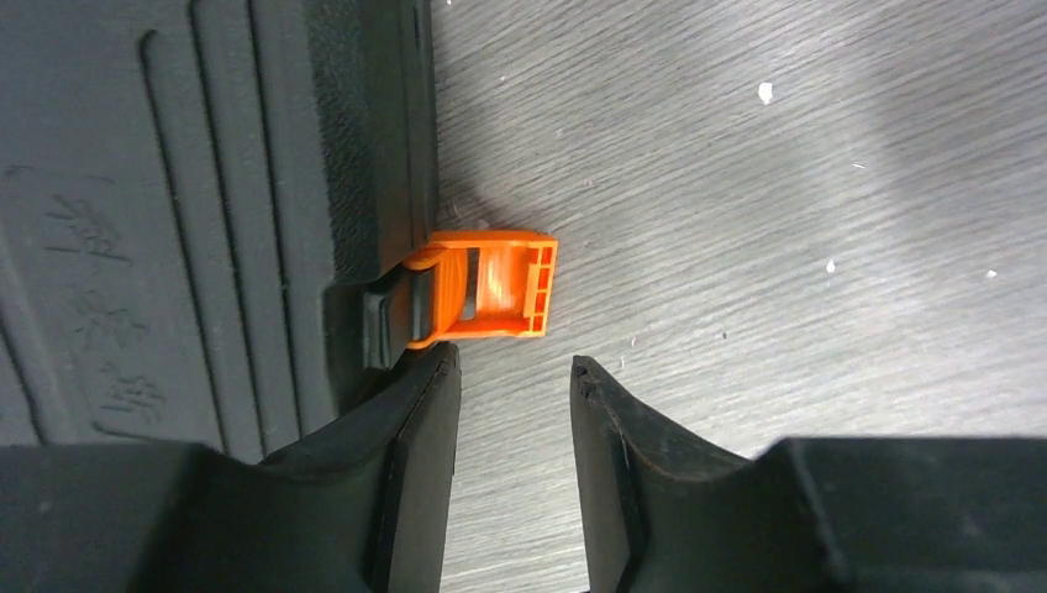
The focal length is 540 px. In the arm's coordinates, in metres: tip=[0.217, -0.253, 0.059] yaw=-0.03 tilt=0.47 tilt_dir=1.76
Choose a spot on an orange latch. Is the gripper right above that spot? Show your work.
Orange latch: pixel (495, 264)
Spot straight below the gripper: (525, 306)
Offset right in the picture ≈ -0.010 m
Offset up in the picture ≈ 0.014 m
Picture right, in the arm's axes = (cos(yaw), sin(yaw)) = (cos(-0.03), sin(-0.03)) = (1.000, -0.030)
Picture up, in the arm's axes = (-sin(yaw), cos(yaw)) = (0.030, 1.000)
Move = offset right × picture right + offset up × picture up = -0.010 × (1.000, -0.030) + 0.014 × (0.030, 1.000) = (-0.010, 0.014) m
Goal = tip + move = (0.217, -0.253) + (-0.010, 0.014) = (0.207, -0.239) m
Length of the move = √((-0.010)² + 0.014²) = 0.017 m
Lined up (within 0.02 m)? 0.017 < 0.02, so yes
